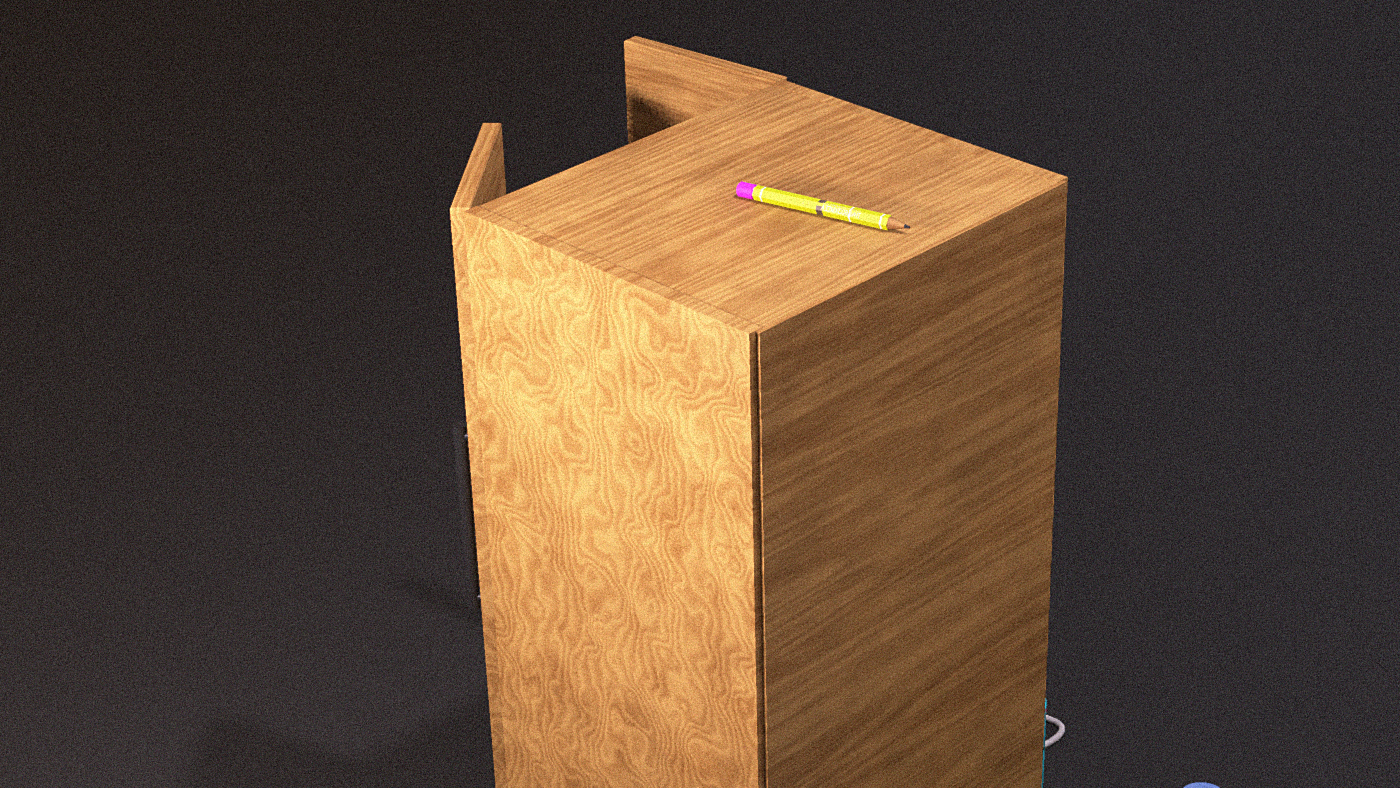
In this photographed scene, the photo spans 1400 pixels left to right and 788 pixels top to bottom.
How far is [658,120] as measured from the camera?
2.113 meters

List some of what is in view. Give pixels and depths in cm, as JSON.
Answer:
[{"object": "pencil", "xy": [819, 206], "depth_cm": 180.0}]

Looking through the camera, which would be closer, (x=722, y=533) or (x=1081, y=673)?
(x=722, y=533)

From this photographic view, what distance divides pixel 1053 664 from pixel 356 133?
60.06 inches

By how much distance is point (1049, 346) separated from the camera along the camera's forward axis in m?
1.895

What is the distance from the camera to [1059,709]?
240.2 centimetres

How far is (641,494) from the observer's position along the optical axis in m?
1.796

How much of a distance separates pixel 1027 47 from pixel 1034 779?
1.933m

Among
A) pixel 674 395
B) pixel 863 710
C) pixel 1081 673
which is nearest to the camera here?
pixel 674 395

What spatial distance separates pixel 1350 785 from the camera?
7.523 ft

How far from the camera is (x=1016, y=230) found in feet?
5.967

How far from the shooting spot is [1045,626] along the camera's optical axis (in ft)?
6.621

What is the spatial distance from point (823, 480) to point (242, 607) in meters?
0.997

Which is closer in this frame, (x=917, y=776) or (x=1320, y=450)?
(x=917, y=776)

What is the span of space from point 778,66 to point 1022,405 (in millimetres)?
1957

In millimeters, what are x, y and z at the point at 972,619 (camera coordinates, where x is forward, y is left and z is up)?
(1941, -199, -165)

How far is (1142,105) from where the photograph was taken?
3.629 metres

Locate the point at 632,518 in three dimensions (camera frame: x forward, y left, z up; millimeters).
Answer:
(1814, 46, -85)
